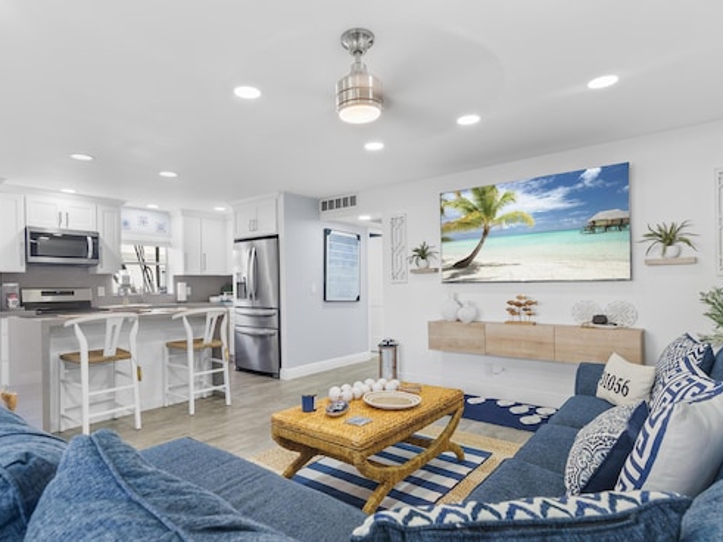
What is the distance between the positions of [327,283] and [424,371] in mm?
1906

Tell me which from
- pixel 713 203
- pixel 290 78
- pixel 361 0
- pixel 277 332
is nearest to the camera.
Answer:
pixel 361 0

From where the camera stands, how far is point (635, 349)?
3.48m

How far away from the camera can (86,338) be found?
3577 millimetres

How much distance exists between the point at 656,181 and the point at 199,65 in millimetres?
3609

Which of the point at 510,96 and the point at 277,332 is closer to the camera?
the point at 510,96

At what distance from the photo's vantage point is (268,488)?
4.78ft

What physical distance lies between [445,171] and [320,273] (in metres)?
2.26

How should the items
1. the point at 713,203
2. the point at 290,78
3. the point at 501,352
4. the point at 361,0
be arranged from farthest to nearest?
the point at 501,352 → the point at 713,203 → the point at 290,78 → the point at 361,0

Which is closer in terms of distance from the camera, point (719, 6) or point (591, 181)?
point (719, 6)

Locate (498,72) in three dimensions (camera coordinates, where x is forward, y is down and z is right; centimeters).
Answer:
(258, -115, 80)

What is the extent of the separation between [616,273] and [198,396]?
4189 millimetres

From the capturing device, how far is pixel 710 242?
345 cm

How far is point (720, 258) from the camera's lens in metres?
3.40

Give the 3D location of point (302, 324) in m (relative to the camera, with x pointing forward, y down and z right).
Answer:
(5.72, 0.73, -0.80)

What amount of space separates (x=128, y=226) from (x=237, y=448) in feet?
15.0

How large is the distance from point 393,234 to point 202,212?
11.5ft

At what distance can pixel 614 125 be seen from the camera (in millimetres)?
3486

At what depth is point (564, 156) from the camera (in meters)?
4.10

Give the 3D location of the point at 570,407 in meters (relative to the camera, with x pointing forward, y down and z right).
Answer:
(2.49, 0.79, 1.20)

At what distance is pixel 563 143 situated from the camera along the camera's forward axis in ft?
12.7

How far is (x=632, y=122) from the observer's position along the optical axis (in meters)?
3.43

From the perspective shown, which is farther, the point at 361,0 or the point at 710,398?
the point at 361,0
